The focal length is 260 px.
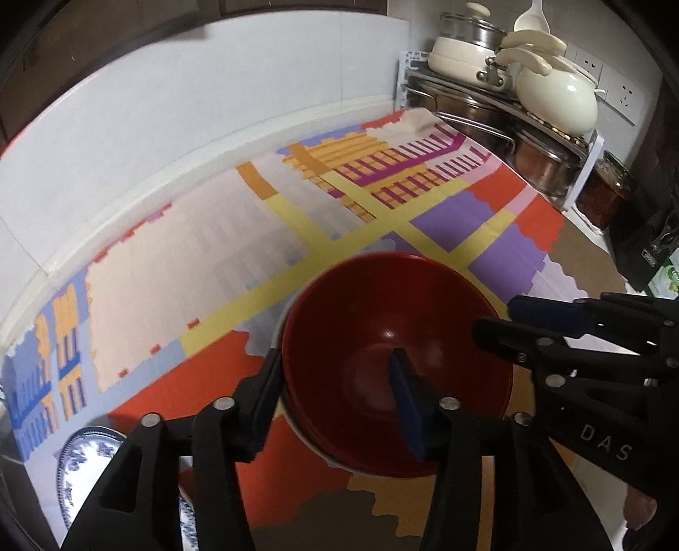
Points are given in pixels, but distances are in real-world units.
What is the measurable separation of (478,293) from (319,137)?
376mm

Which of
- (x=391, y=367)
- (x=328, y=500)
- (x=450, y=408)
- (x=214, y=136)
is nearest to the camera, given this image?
(x=450, y=408)

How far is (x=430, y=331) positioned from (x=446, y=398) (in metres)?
0.089

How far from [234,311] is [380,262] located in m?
0.143

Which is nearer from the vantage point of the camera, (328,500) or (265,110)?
(328,500)

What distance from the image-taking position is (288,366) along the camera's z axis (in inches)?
4.30

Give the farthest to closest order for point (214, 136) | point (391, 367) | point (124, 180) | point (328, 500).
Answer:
point (214, 136)
point (124, 180)
point (328, 500)
point (391, 367)

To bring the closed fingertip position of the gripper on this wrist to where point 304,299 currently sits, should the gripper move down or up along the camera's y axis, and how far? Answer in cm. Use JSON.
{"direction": "up", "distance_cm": 2.9}

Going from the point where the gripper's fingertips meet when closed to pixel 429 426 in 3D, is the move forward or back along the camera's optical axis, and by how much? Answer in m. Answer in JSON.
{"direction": "back", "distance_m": 0.063}

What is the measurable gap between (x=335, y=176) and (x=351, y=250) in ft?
0.446

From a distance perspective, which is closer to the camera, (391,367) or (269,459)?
(391,367)

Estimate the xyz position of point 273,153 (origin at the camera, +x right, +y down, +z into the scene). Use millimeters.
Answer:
(-97, -207, 356)

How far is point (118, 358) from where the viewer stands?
0.191m

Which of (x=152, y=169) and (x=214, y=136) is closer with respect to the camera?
(x=152, y=169)

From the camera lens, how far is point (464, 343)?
14.3 centimetres

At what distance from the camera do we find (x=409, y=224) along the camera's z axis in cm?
28.0

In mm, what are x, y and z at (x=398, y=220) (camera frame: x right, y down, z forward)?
(70, -76, 283)

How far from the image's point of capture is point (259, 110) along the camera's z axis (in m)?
0.312

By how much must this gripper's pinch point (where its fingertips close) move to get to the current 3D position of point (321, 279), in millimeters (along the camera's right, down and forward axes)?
(-8, -39, 5)

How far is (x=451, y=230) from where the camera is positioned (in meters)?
0.275

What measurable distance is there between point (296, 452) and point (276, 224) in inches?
9.01

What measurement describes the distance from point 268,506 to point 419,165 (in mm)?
447

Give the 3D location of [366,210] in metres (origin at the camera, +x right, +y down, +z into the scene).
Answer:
(0.035, -0.089, 0.292)

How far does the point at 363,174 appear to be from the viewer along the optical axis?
33.5 centimetres

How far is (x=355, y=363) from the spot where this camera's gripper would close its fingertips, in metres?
0.033

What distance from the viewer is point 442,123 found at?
14.98 inches

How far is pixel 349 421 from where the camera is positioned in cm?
13.2
